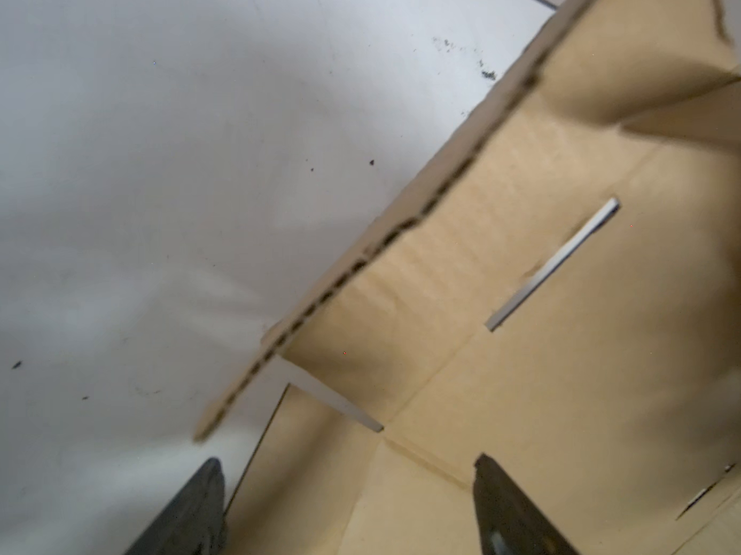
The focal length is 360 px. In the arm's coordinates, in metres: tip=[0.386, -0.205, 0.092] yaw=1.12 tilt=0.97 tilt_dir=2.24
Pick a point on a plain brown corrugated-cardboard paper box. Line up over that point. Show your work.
Plain brown corrugated-cardboard paper box: pixel (633, 386)
Going straight down, the gripper lands at: (245, 453)
Error right in the picture ~ 0.145 m
Error up in the picture ~ 0.026 m
Picture right, in the arm's axes = (cos(yaw), sin(yaw)) = (cos(1.12), sin(1.12)) = (0.436, 0.900)
Picture up, in the arm's axes = (-sin(yaw), cos(yaw)) = (-0.900, 0.436)
Move = error right * picture right + error up * picture up = 0.145 * (0.436, 0.900) + 0.026 * (-0.900, 0.436) = (0.040, 0.142) m
Target = tip + move = (0.386, -0.205) + (0.040, 0.142) = (0.426, -0.063) m
Distance to move = sqrt(0.040**2 + 0.142**2) = 0.148 m
Lined up already (within 0.02 m)? 0.148 >= 0.02, so no
